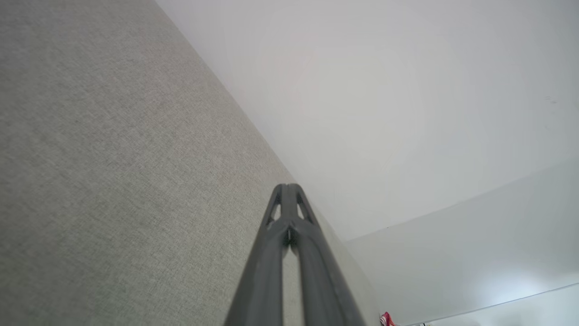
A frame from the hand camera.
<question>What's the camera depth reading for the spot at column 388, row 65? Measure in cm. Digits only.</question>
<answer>49.9</answer>
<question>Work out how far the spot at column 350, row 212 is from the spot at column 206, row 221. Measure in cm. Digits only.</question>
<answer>67.5</answer>
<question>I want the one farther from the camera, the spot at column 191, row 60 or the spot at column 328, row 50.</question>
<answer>spot at column 328, row 50</answer>
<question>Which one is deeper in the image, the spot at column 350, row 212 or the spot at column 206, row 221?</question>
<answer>spot at column 350, row 212</answer>
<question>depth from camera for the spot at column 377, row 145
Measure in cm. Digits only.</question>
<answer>62.6</answer>
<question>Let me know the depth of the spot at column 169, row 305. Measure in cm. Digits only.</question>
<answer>15.7</answer>
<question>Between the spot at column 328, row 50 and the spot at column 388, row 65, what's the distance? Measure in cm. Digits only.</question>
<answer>14.0</answer>
